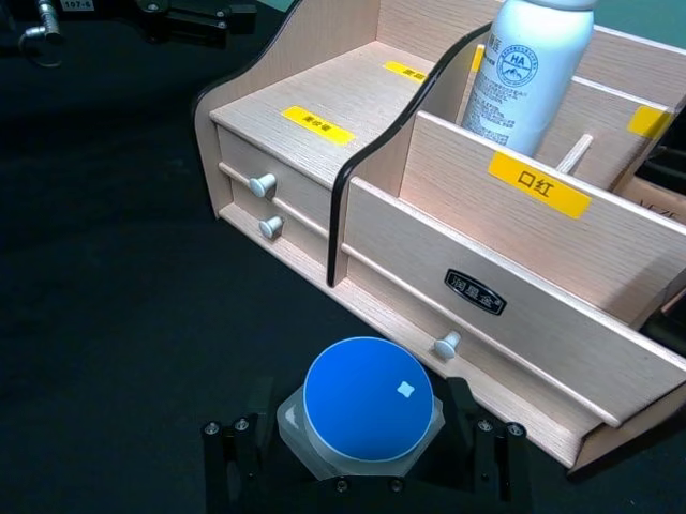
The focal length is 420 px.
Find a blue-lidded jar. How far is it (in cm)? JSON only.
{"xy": [368, 398], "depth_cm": 17.1}
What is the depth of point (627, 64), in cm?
24.8
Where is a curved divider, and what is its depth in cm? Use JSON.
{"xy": [346, 203], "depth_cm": 22.1}
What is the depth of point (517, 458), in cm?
12.6
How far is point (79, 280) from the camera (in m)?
0.269
